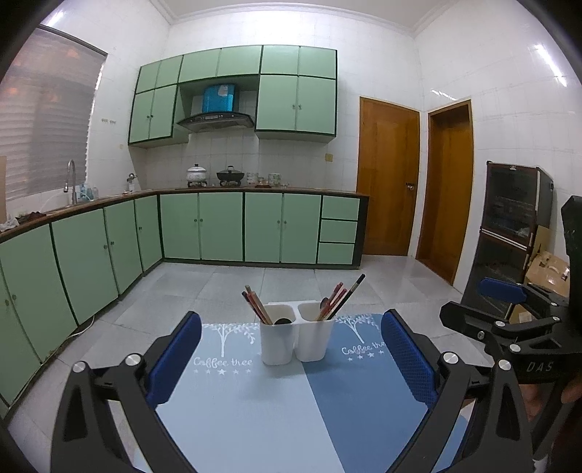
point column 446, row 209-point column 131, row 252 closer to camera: point column 131, row 252
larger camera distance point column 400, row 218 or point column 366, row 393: point column 400, row 218
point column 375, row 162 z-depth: 8 ft
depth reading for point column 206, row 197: 7 ft
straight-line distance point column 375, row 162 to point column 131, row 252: 9 ft
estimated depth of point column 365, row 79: 7 ft
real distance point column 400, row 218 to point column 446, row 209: 2 ft
